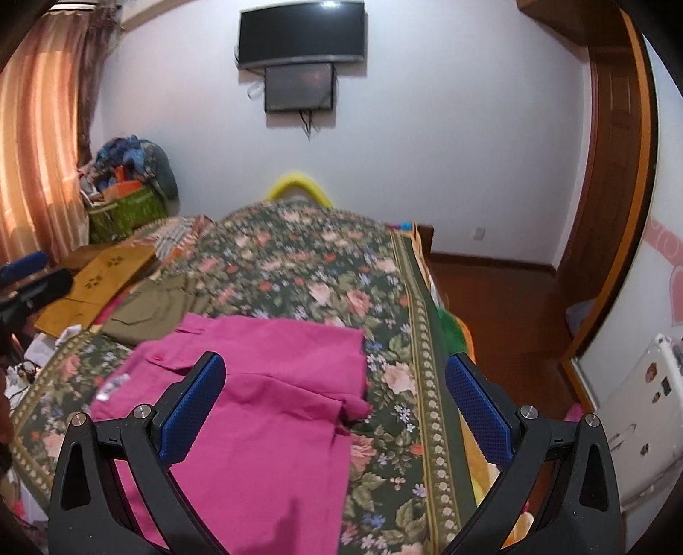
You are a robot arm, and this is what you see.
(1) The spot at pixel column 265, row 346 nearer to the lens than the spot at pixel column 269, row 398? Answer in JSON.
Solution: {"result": false}
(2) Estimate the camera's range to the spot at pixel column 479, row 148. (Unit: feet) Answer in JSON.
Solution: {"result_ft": 4.4}
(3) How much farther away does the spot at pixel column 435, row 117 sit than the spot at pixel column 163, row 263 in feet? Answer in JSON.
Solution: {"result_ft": 1.2}
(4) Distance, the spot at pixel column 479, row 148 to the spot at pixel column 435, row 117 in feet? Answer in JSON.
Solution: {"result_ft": 1.2}
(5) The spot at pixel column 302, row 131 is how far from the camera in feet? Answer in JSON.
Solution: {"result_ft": 4.5}
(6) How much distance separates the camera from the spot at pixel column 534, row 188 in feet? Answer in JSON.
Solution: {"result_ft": 4.6}
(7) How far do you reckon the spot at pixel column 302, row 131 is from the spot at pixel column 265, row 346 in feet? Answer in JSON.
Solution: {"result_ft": 4.6}
